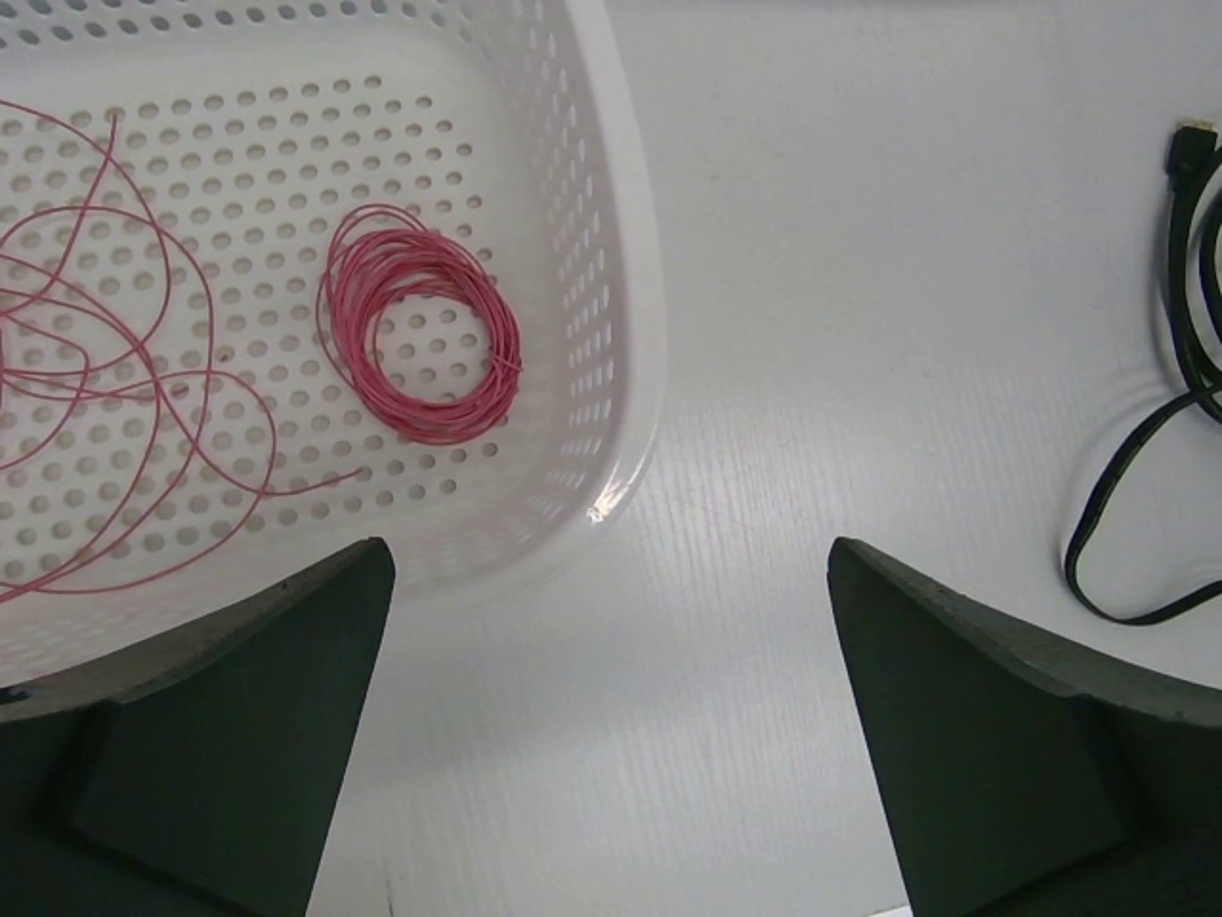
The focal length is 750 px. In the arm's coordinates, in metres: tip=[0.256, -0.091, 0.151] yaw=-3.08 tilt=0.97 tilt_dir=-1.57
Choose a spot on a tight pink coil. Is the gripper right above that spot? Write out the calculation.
Tight pink coil: at (388, 258)
Where the gripper would land: (590, 550)
Error right in the picture ≈ -0.072 m
Error up in the picture ≈ 0.107 m
Picture right, in the arm's axes = (cos(yaw), sin(yaw)) = (cos(-3.08), sin(-3.08)) = (-0.998, -0.062)
Picture up, in the arm's axes = (-sin(yaw), cos(yaw)) = (0.062, -0.998)
Move = error right · picture right + error up · picture up = -0.072 · (-0.998, -0.062) + 0.107 · (0.062, -0.998) = (0.078, -0.102) m
Target = tip + move = (0.256, -0.091) + (0.078, -0.102) = (0.334, -0.193) m
Length of the move = √(0.078² + (-0.102)²) = 0.128 m
Lined up (within 0.02 m)? 0.128 ≥ 0.02, so no
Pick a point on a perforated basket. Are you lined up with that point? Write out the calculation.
Perforated basket: at (482, 113)
Where the gripper would land: (590, 550)
Error right in the picture ≈ -0.039 m
Error up in the picture ≈ 0.168 m
Picture right, in the arm's axes = (cos(yaw), sin(yaw)) = (cos(-3.08), sin(-3.08)) = (-0.998, -0.062)
Picture up, in the arm's axes = (-sin(yaw), cos(yaw)) = (0.062, -0.998)
Move = error right · picture right + error up · picture up = -0.039 · (-0.998, -0.062) + 0.168 · (0.062, -0.998) = (0.049, -0.165) m
Target = tip + move = (0.256, -0.091) + (0.049, -0.165) = (0.305, -0.256) m
Length of the move = √(0.049² + (-0.165)²) = 0.172 m
Lined up (within 0.02 m)? 0.172 ≥ 0.02, so no
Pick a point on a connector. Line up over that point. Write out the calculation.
Connector: at (1186, 153)
Where the gripper would land: (590, 550)
Error right in the picture ≈ 0.269 m
Error up in the picture ≈ 0.171 m
Picture right, in the arm's axes = (cos(yaw), sin(yaw)) = (cos(-3.08), sin(-3.08)) = (-0.998, -0.062)
Picture up, in the arm's axes = (-sin(yaw), cos(yaw)) = (0.062, -0.998)
Move = error right · picture right + error up · picture up = 0.269 · (-0.998, -0.062) + 0.171 · (0.062, -0.998) = (-0.258, -0.187) m
Target = tip + move = (0.256, -0.091) + (-0.258, -0.187) = (-0.002, -0.278) m
Length of the move = √((-0.258)² + (-0.187)²) = 0.319 m
Lined up to begin with (within 0.02 m)? 0.319 ≥ 0.02, so no
